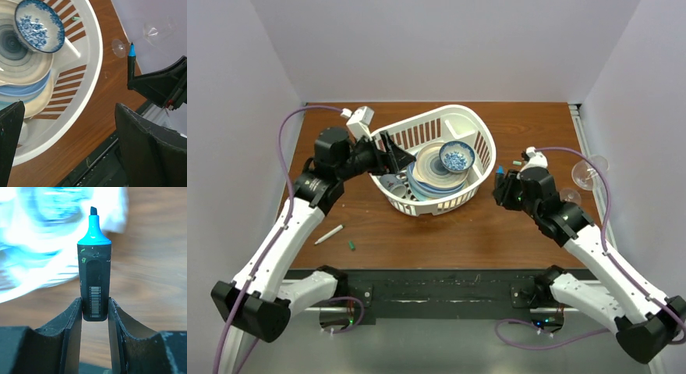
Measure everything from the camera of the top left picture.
### Give the horizontal offset in the image from the fingertips to the basket near (91, 55). No need to be exact. Write numbers in words.
four centimetres right

### how far ahead along the gripper direction is the basket near (91, 55)
No need to be exact. Write numbers in words.
twenty-three centimetres

